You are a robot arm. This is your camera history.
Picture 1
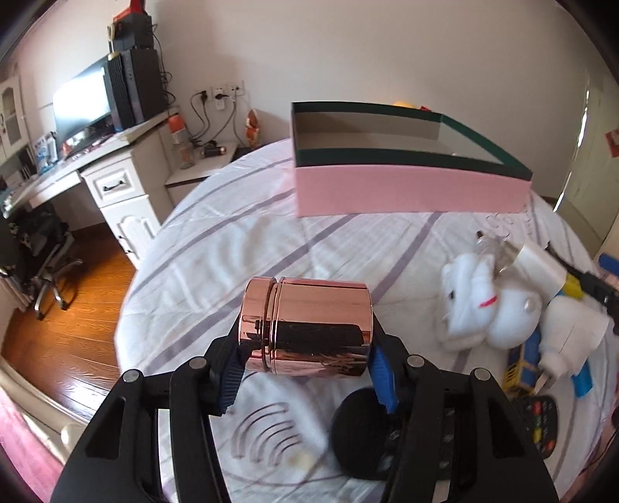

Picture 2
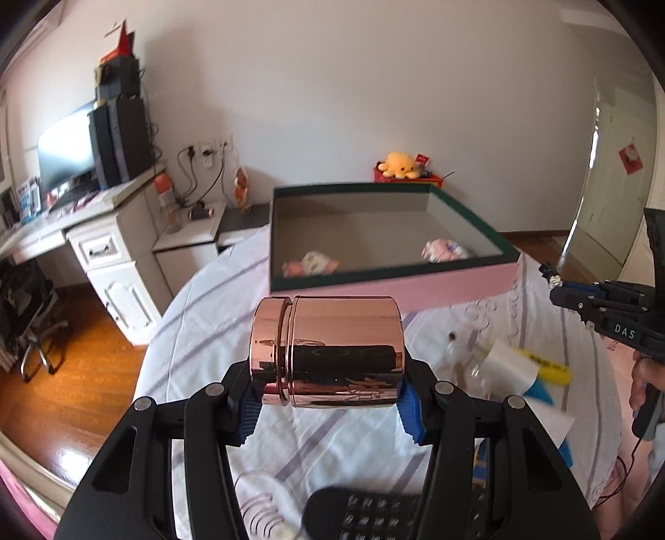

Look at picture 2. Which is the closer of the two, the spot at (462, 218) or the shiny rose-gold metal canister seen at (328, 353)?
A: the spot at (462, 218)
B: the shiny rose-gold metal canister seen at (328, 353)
B
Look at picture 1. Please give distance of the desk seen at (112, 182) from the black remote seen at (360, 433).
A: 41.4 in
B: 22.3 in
A
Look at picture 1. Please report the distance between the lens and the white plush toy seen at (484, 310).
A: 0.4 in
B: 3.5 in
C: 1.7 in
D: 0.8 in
B
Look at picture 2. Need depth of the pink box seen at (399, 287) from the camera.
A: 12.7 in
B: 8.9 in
B
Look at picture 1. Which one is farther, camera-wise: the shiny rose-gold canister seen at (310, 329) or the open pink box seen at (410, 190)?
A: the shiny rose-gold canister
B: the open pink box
B
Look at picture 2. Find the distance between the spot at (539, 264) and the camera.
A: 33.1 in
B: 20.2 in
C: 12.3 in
C
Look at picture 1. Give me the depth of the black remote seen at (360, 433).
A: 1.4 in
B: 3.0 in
B
